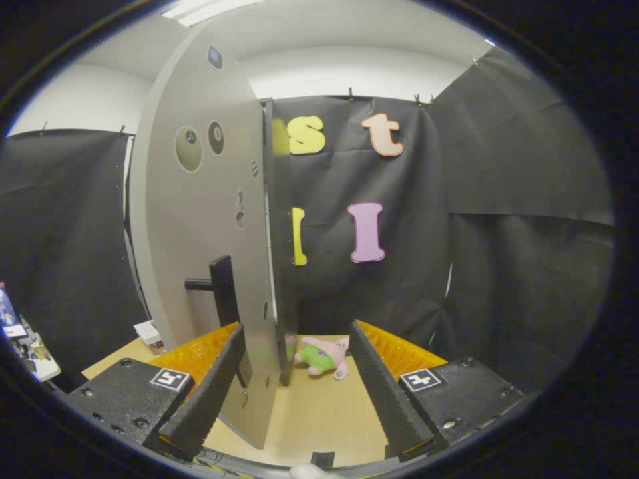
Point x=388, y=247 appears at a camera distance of 0.918 m.
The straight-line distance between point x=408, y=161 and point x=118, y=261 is 1.669 m.
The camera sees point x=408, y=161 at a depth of 0.878 m.
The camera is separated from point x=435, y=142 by 0.860 m.
